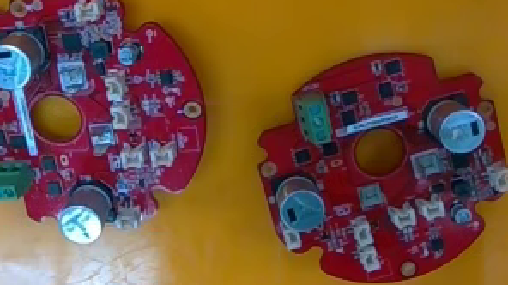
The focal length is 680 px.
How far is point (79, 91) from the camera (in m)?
0.241
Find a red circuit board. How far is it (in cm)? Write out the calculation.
Pixel: (402, 95)
Endpoints: (267, 196), (502, 140)
Size in the image = sqrt((502 - 267)^2 + (196 - 140)^2) = 242 px
True size ≈ 9.2 cm
Depth = focal length * true size / size in the image = 680 * 9.2 / 242 = 25.9 cm
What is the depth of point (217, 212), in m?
0.271
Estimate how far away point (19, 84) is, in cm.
22.6
